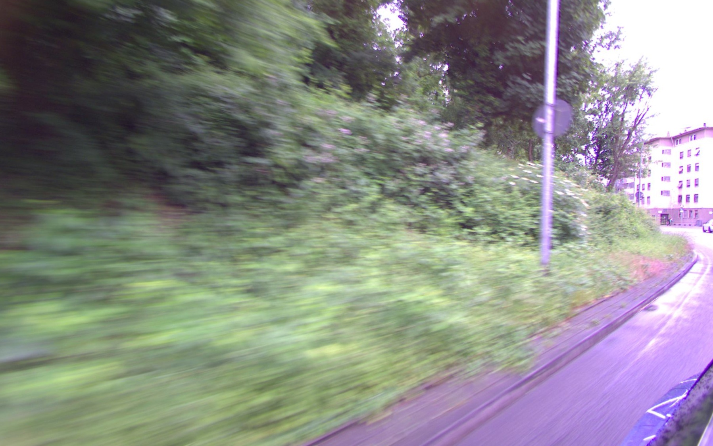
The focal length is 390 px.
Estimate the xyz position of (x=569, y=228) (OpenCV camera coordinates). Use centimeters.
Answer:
(516, 12, 972)

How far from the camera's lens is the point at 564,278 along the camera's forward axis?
6121 mm

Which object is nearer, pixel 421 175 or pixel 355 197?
pixel 355 197

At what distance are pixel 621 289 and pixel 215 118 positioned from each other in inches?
315

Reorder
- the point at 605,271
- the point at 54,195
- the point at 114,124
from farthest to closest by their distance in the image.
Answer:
1. the point at 605,271
2. the point at 114,124
3. the point at 54,195

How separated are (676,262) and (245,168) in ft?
43.6

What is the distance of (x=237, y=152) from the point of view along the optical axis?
6758 millimetres

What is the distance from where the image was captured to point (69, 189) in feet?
15.3

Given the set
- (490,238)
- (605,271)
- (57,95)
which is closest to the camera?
(57,95)

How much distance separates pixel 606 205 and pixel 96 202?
49.2 feet

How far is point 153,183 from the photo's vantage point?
6022mm

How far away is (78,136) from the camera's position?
515cm

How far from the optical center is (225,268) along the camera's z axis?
502 centimetres

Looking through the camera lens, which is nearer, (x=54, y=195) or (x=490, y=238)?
(x=54, y=195)

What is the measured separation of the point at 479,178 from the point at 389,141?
274cm

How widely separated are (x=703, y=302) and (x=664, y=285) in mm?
1413

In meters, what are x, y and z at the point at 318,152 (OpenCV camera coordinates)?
(-0.73, -1.30, 7.51)

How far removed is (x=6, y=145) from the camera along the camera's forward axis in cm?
493

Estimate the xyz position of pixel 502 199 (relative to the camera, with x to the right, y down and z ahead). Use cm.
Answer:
(359, -55, 986)

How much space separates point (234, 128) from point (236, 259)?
9.17 ft

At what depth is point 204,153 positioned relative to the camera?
644cm

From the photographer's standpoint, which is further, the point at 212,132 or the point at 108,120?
the point at 212,132

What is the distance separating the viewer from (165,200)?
5.83 meters
